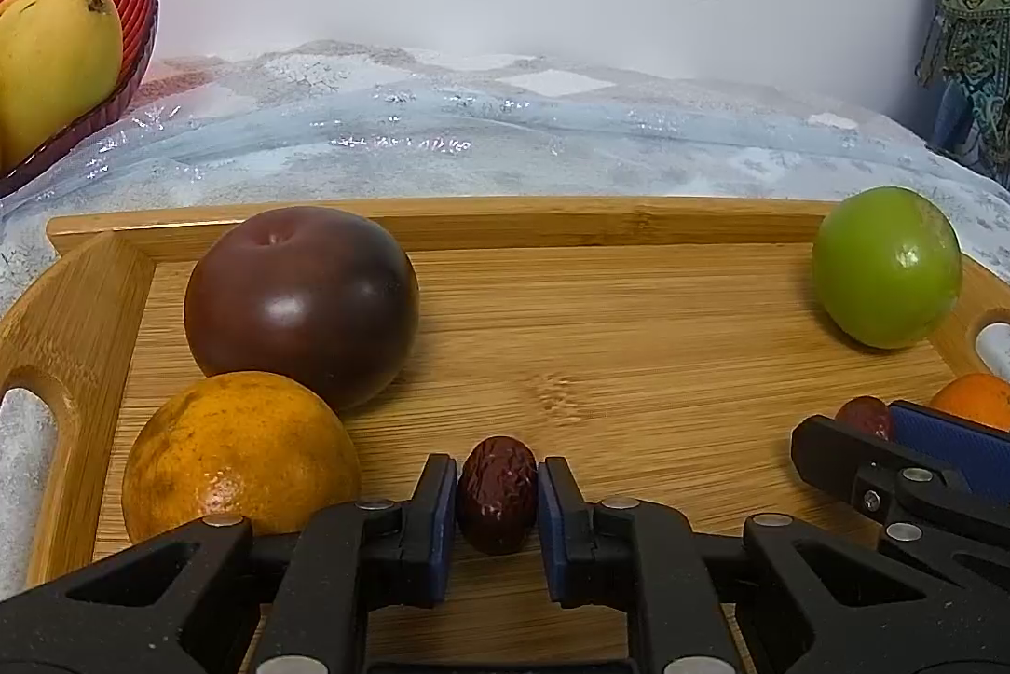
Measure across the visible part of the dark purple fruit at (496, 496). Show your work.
True size: about 2.7 cm
Endpoints: (496, 436), (496, 554)
Size in pixels = 554 - 436 = 118 px
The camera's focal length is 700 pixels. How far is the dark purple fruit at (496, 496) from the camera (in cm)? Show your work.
Distance = focal length * true size / size in pixels = 700 * 2.7 / 118 = 16.0 cm
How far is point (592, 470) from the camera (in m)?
0.186
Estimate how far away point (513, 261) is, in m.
0.255
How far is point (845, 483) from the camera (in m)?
0.160
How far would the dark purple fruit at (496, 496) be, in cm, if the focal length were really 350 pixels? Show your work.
Distance = focal length * true size / size in pixels = 350 * 2.7 / 118 = 8.0 cm
